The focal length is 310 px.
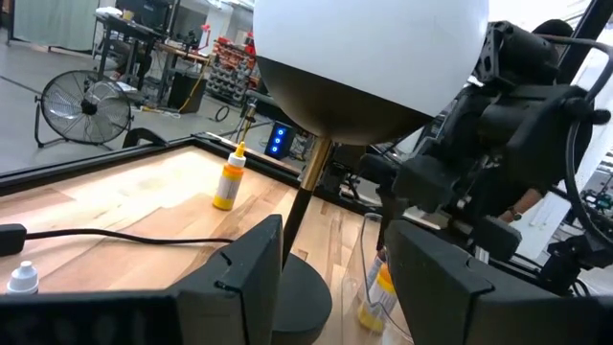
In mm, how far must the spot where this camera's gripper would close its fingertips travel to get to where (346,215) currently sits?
645

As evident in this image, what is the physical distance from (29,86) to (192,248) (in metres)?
3.459

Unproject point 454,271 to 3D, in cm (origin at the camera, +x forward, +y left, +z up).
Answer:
(6.8, -3.2, -2.1)

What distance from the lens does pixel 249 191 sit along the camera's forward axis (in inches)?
26.78

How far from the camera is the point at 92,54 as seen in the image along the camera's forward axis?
4264mm

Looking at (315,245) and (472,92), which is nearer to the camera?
(472,92)

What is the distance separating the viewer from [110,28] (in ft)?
10.663

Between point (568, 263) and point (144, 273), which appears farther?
point (568, 263)

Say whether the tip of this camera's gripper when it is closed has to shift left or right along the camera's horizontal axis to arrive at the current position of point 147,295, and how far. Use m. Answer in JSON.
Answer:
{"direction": "left", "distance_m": 0.029}

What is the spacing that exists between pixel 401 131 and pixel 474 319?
227mm

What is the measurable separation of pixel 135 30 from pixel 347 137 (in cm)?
398.5

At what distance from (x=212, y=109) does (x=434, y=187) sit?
447.8cm

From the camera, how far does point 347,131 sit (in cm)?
27.7

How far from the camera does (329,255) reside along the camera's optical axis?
54.7 centimetres

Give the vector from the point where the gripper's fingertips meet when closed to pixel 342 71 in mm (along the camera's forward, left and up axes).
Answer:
(128, -15, 99)

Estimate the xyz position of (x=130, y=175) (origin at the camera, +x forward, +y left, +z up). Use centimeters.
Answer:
(56.3, 32.6, -0.1)

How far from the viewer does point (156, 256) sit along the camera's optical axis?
39.3 cm

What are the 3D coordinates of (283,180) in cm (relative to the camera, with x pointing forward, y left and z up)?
(84.6, 7.1, -1.5)

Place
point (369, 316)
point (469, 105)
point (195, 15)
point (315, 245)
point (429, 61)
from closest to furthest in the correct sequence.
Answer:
point (429, 61) < point (469, 105) < point (369, 316) < point (315, 245) < point (195, 15)

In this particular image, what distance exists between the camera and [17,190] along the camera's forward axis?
0.417 m

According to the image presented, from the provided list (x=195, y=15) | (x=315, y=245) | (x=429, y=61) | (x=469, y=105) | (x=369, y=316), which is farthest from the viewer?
(x=195, y=15)

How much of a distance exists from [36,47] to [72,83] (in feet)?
9.612

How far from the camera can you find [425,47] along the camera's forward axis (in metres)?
0.233

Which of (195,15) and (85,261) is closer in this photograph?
(85,261)

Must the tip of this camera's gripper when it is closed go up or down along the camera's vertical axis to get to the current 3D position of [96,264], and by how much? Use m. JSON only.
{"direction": "down", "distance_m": 0.083}

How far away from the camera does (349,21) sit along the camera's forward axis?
232mm

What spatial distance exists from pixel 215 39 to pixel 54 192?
4641 mm
